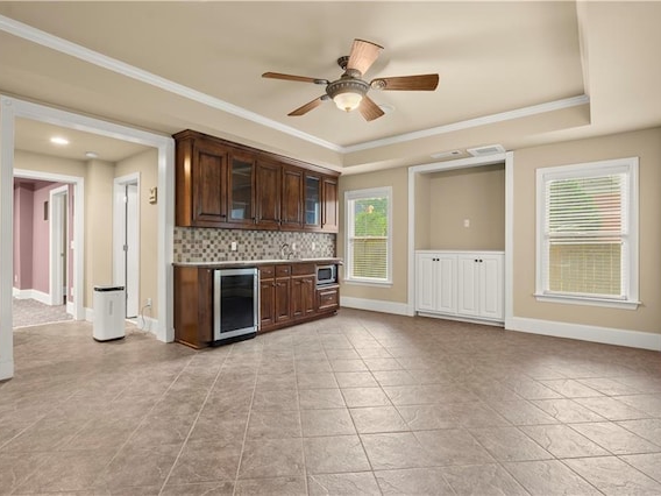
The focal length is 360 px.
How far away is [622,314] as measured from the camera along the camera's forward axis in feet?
14.2

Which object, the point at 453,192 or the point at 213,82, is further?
the point at 453,192

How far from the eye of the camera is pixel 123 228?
18.0ft

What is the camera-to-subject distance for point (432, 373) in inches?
130

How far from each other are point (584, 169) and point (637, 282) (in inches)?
57.3

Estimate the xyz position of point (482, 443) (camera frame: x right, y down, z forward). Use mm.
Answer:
(893, 1150, 2138)

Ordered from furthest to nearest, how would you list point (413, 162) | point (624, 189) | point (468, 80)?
1. point (413, 162)
2. point (624, 189)
3. point (468, 80)

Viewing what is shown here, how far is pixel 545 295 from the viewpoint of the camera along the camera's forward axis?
483 cm

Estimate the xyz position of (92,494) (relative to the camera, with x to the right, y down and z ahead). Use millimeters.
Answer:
(-1116, 1154, 1637)

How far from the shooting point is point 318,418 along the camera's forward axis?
241cm

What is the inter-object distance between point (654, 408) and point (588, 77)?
264 centimetres

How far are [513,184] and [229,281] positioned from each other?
4.05 m

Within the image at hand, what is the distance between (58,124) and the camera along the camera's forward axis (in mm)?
3401

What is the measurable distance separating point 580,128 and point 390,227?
9.74 feet

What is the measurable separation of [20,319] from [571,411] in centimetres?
724

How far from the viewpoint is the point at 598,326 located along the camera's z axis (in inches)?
176

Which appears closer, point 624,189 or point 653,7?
point 653,7

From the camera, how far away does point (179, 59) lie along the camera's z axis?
10.3 ft

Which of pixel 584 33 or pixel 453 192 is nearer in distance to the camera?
pixel 584 33

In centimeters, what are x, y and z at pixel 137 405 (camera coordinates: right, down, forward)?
(-140, 115, 255)

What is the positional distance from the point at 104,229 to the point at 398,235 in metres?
4.76

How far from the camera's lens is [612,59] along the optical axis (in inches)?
104

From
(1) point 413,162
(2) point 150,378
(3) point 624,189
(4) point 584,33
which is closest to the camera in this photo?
(4) point 584,33
